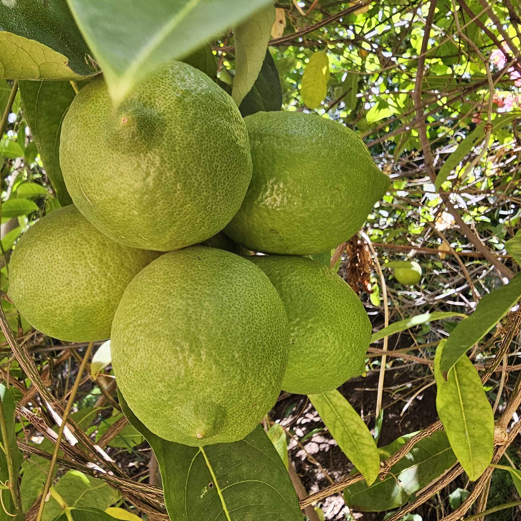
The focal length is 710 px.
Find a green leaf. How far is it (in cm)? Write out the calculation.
Position in the image: (464, 414)
Endpoints: (444, 340), (478, 478)
Size in pixels = sqrt((478 - 444)^2 + (478 - 340)^2) = 142 px
Physical size ≈ 7.7 cm
Distance from the camera = focal length * physical size / size in pixels = 710 * 7.7 / 142 = 38.5 cm
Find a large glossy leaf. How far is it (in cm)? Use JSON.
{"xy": [22, 22], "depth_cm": 24.1}
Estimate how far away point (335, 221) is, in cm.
33.3
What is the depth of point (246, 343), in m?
0.273
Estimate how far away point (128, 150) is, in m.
0.262
